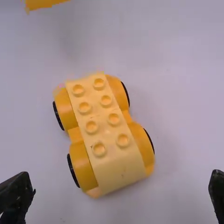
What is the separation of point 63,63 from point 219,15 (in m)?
0.218

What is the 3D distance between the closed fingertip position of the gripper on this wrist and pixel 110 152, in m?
0.025

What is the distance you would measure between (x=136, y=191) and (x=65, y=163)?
0.201 feet

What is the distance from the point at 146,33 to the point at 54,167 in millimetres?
184

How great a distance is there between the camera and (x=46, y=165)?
0.151 meters

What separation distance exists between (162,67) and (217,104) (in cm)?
6.8

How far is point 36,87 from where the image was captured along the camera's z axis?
189 millimetres

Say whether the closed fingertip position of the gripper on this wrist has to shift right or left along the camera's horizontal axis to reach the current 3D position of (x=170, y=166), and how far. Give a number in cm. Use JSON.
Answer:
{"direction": "right", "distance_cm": 4.4}

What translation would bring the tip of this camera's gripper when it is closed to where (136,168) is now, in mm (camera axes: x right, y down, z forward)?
(11, 1, 22)

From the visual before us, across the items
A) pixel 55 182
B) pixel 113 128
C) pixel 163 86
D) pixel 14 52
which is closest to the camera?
pixel 113 128

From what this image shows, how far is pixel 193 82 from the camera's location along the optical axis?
7.43 inches

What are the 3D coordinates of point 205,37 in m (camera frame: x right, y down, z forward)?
(0.116, -0.092, 0.222)

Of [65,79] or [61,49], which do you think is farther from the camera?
[61,49]

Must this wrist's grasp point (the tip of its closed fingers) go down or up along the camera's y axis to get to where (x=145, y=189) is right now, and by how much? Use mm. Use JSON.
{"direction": "down", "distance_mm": 25}

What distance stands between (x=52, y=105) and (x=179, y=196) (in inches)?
5.41

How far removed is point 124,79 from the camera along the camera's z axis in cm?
19.2

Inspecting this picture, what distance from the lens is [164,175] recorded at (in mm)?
145

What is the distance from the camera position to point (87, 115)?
0.424 ft

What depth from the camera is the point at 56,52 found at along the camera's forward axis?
0.211 metres

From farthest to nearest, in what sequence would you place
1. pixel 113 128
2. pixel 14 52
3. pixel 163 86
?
pixel 14 52, pixel 163 86, pixel 113 128

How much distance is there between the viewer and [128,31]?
227 millimetres

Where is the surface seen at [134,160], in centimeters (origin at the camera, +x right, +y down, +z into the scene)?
(1.4, 3.1, 11.6)

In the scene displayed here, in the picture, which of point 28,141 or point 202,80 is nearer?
point 28,141

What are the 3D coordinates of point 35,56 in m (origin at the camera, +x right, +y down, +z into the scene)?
(-0.086, -0.062, 0.209)

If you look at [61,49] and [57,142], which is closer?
[57,142]

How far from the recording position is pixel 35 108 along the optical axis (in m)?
0.177

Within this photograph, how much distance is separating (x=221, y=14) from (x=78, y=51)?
201mm
